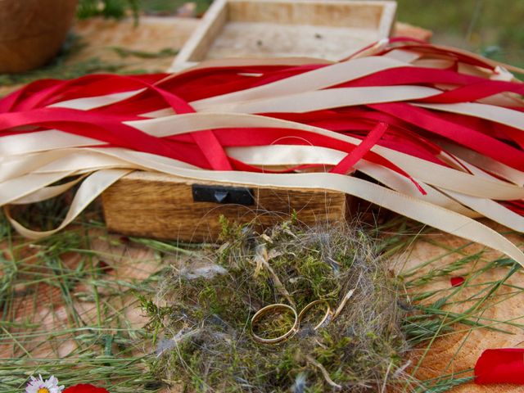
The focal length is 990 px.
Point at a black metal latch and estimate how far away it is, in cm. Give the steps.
Pixel: (223, 194)
Endpoints: (192, 191), (254, 197)
Span in pixels = sqrt((254 - 192)^2 + (197 - 191)^2) = 62 px
Actual span ≈ 3.3 cm
Depth = focal length * actual span / span in pixels = 990 * 3.3 / 62 = 52.7 cm
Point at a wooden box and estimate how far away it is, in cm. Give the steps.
Pixel: (202, 218)
Endpoints: (102, 205), (345, 208)
Span in pixels = sqrt((345 - 102)^2 + (208 - 205)^2) = 243 px
Actual span ≈ 13.2 cm
Depth = focal length * actual span / span in pixels = 990 * 13.2 / 243 = 53.8 cm
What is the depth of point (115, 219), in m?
0.555
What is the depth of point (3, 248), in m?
0.571
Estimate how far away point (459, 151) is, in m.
0.553
